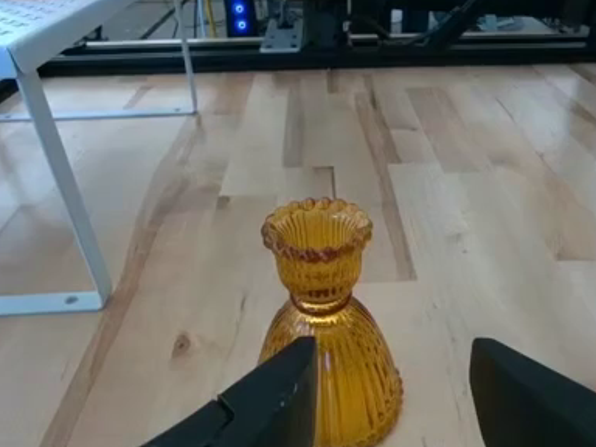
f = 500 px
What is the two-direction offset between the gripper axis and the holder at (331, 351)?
Left: 18 mm and down: 37 mm.
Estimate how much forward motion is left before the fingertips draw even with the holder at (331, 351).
~69 mm.
